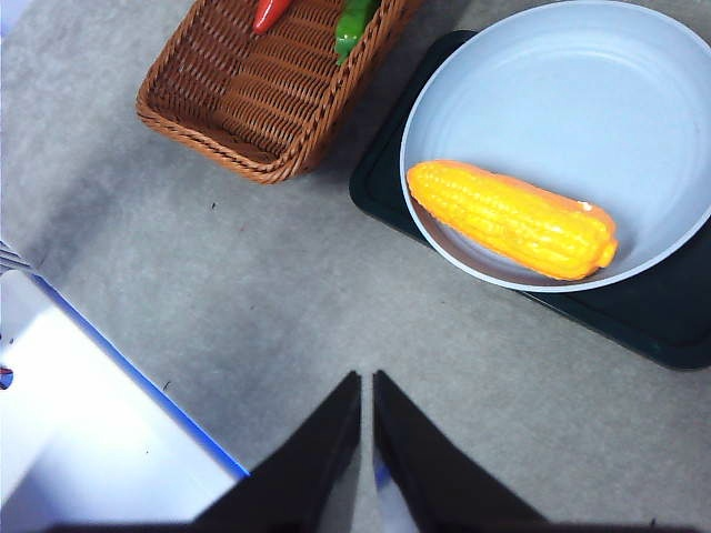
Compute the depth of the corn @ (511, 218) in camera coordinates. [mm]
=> Approx. 293 mm.
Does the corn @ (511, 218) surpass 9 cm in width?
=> No.
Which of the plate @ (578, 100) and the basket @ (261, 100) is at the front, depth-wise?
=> The plate.
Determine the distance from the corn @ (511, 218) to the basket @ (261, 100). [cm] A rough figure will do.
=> Approx. 26 cm.
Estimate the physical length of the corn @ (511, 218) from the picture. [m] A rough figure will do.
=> Approx. 0.13 m.
